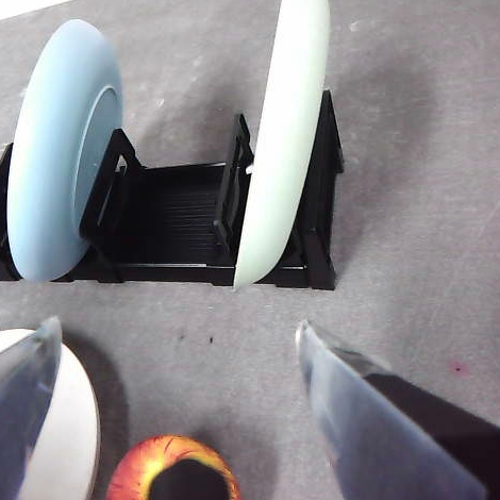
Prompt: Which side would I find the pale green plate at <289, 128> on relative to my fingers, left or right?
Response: right

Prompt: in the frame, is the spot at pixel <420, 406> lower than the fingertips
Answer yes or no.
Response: yes

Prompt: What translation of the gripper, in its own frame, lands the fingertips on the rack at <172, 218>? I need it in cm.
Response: left: 0.6 cm, then down: 6.2 cm, then forward: 29.2 cm

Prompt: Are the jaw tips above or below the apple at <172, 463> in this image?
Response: above

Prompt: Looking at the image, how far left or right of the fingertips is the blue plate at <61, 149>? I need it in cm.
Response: left: 7.2 cm

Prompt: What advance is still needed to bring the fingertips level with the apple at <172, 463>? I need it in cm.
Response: 8.5 cm

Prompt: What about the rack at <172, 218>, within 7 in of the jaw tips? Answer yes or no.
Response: no

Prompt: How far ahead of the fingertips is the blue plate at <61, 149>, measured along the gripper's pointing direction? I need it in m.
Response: 0.176 m

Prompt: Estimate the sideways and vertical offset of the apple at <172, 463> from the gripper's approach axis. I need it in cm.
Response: left: 0.4 cm, then down: 13.4 cm

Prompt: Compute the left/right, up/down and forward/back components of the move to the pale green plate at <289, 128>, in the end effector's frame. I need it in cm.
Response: right: 5.0 cm, then up: 4.2 cm, then forward: 10.9 cm

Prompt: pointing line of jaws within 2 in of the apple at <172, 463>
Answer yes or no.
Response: no

